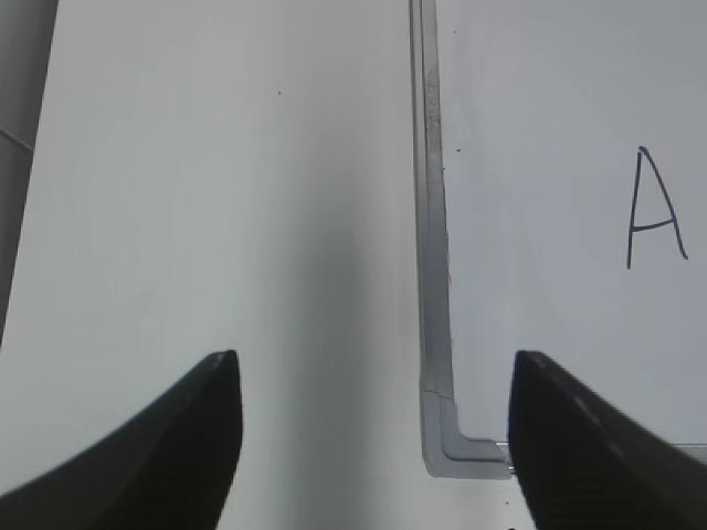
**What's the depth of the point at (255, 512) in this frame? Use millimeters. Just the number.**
327

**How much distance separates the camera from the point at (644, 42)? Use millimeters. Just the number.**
363

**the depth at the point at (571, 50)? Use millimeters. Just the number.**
368

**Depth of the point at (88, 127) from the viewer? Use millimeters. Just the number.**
401

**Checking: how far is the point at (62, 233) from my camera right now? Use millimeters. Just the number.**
384

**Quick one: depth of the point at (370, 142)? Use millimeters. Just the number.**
372

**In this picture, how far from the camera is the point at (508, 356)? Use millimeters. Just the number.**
329

